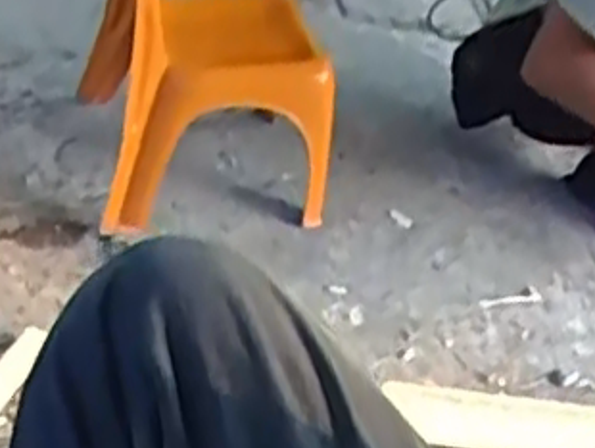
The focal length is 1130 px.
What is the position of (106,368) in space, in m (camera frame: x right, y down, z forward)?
(-0.091, 0.069, 0.535)

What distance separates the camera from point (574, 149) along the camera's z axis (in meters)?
1.76

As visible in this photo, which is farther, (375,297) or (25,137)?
(25,137)

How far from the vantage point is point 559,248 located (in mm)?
1562

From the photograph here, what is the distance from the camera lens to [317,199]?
147.5cm

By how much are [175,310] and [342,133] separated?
44.06 inches

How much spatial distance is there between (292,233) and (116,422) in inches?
36.57

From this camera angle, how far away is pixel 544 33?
4.921 ft

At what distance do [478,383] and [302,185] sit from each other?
0.40m

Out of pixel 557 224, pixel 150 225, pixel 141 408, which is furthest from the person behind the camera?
pixel 557 224

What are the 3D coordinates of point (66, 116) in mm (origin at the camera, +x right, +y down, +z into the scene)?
(-345, -161, 1671)

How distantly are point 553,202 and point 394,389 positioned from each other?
1.877ft

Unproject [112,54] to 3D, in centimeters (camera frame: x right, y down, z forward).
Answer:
(-26.4, -24.1, 160.6)

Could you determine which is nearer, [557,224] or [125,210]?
[125,210]

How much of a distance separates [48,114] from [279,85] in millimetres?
421

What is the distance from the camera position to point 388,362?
1.28 metres

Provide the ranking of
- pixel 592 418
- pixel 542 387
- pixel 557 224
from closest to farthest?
pixel 592 418
pixel 542 387
pixel 557 224

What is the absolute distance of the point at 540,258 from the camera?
1536 millimetres

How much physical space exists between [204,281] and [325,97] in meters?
0.92

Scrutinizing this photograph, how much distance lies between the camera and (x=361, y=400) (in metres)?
0.55

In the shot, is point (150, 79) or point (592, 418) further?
point (150, 79)

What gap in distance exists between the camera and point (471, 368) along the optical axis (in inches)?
51.99

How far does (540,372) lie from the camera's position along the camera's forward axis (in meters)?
1.34
